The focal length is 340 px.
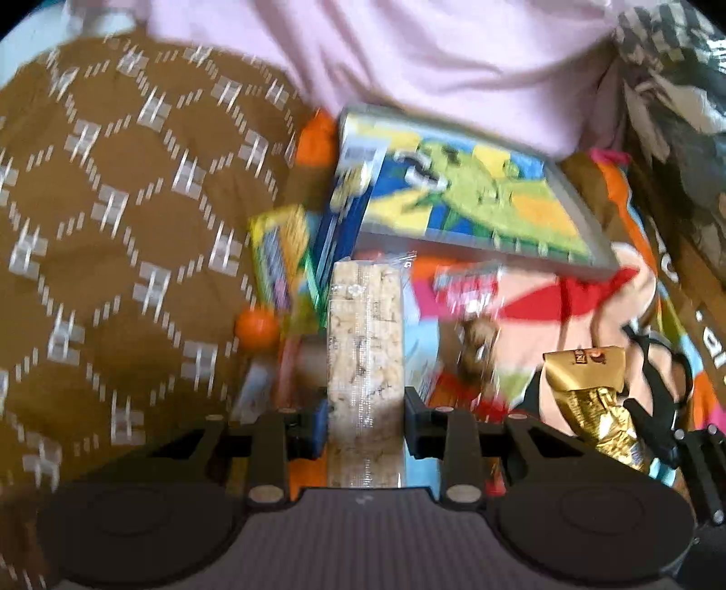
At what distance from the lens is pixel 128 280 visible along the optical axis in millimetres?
197

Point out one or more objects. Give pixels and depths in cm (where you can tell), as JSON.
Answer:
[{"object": "yellow-green snack box", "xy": [282, 254], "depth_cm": 26.8}, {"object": "orange round candy", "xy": [257, 328], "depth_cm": 23.4}, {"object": "flat colourful picture box", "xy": [463, 200], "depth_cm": 36.1}, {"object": "cartoon-print blanket", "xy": [567, 300], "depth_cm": 33.1}, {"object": "long clear-wrapped rice-crisp bar", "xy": [365, 341]}, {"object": "brown patterned cloth", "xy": [114, 227], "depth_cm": 18.9}]

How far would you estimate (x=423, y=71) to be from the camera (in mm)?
372

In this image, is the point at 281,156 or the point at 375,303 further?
the point at 281,156

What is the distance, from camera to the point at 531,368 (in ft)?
0.995

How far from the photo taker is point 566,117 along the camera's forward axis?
17.39 inches

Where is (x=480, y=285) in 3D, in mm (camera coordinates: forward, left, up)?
(308, -111, 28)

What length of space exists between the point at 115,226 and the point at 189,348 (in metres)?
0.109

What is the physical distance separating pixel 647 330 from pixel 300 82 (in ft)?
1.745

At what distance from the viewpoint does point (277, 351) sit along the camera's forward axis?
24.0 centimetres

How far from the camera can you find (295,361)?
0.231 m

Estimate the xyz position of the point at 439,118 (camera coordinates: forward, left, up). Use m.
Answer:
(0.421, -0.109, 0.285)

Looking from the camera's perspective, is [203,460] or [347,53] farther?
[347,53]

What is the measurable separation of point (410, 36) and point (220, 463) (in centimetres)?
50.2

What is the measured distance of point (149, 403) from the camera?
18.6 centimetres

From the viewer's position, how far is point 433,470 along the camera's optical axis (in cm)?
22.7

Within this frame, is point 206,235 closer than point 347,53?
Yes

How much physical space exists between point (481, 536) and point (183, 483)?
6.0cm
